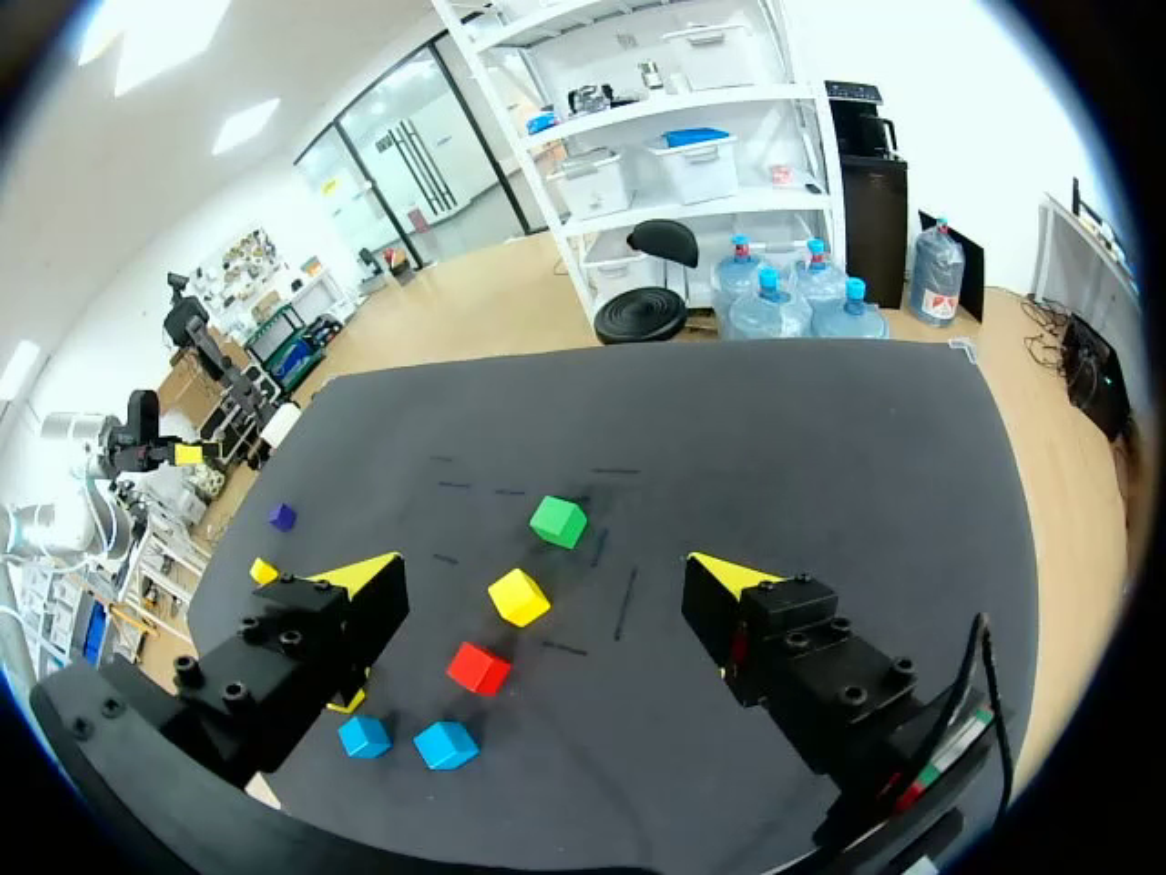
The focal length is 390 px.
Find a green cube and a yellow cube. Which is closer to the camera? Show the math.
Green cube: at (560, 520), depth: about 29.5 cm
Yellow cube: at (516, 593), depth: about 26.3 cm
Depths: 26.3 < 29.5
Answer: yellow cube
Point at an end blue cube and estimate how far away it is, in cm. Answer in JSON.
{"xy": [281, 518], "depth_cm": 46.7}
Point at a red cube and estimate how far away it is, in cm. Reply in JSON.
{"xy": [476, 666], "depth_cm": 23.2}
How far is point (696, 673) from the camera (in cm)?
20.3
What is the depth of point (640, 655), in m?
0.227
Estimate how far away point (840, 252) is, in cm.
99.5
